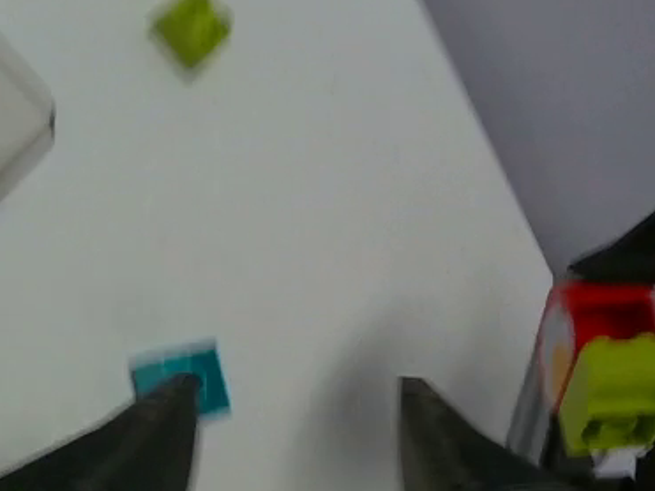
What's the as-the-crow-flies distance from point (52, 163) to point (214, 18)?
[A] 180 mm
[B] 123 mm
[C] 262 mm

B

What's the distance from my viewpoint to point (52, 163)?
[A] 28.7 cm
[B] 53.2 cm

A

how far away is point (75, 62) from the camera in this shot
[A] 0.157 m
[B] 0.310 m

B

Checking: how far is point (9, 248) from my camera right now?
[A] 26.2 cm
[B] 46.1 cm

A

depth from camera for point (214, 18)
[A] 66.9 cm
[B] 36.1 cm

B

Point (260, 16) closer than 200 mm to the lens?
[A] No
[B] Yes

A

